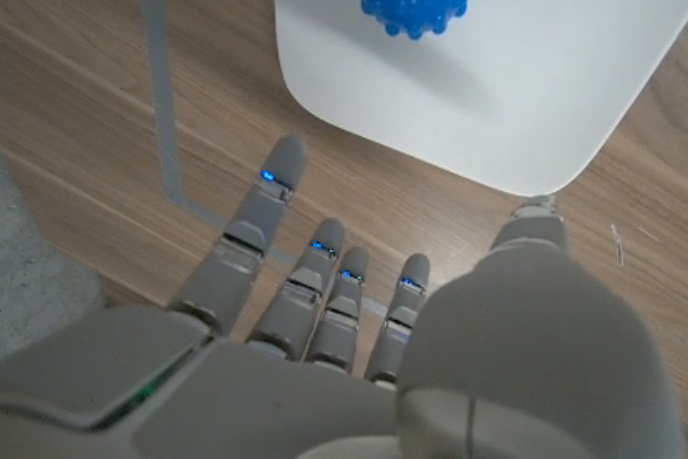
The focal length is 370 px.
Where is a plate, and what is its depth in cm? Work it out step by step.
Location: (536, 88)
Opposite edges: (285, 83), (645, 83)
Apparent size = 645 - 285 = 360 px
True size ≈ 20.8 cm
Depth = focal length · true size / apparent size = 370 · 20.8 / 360 = 21.4 cm
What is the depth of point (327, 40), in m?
0.218
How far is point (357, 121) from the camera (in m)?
0.247
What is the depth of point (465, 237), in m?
0.310
